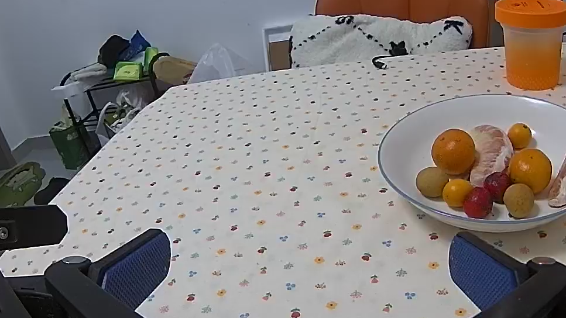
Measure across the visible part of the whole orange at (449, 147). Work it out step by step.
Real size ≈ 4.0 cm
Edge pixels: (436, 138), (473, 163)
Size in pixels = √((473 - 436)² + (163 - 138)²) = 45 px
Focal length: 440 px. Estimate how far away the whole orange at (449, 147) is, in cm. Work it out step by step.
Distance from the camera = focal length × real size / size in pixels = 440 × 4.0 / 45 = 39.1 cm
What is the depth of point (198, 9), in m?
1.96
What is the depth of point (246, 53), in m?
2.03
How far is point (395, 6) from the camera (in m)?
1.10
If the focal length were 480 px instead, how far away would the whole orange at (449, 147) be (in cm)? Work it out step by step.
Distance from the camera = focal length × real size / size in pixels = 480 × 4.0 / 45 = 42.7 cm
